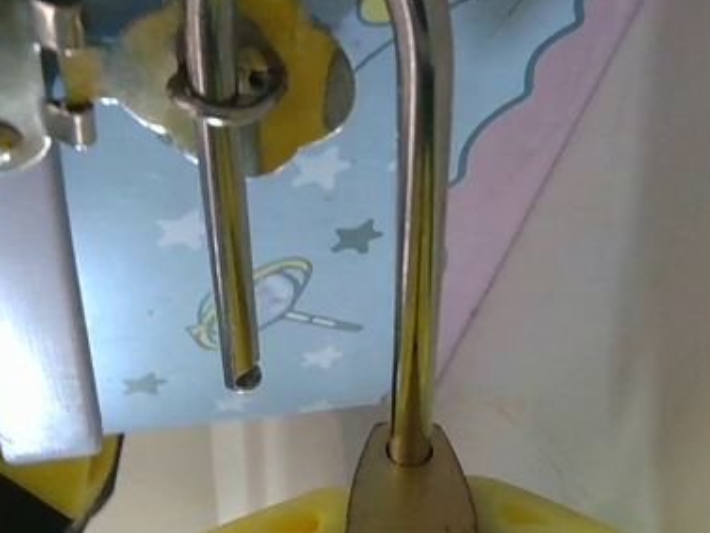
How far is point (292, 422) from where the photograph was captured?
0.282 metres

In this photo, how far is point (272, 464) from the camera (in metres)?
0.338

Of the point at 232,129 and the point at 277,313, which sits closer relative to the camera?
the point at 232,129

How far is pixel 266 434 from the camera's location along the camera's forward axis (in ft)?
1.135

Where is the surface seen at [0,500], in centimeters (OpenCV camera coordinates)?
(-7.7, 5.1, 16.5)

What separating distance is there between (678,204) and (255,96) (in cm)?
4.4

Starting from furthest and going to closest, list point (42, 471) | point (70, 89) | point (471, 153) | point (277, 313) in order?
point (42, 471), point (277, 313), point (471, 153), point (70, 89)

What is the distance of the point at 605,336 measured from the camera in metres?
0.087

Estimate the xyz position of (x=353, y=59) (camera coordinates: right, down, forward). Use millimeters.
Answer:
(0, -22, 80)

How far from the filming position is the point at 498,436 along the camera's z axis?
11.6 centimetres

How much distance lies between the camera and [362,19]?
0.248 feet

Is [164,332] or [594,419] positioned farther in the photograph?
[164,332]

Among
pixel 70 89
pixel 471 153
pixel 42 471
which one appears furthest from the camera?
pixel 42 471

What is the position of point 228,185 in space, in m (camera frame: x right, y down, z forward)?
(-0.013, -0.008, 0.078)

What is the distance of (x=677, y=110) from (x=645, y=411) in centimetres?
3.3

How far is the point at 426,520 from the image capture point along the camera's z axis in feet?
0.237

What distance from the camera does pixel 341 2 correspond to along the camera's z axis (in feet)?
0.238

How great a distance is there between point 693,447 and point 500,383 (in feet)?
0.144

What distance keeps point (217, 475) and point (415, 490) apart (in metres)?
0.618

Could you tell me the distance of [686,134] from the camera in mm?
72

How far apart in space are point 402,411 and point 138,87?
4.2 cm

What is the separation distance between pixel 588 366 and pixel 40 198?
0.221 ft

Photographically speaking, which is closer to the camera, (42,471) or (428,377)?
(428,377)
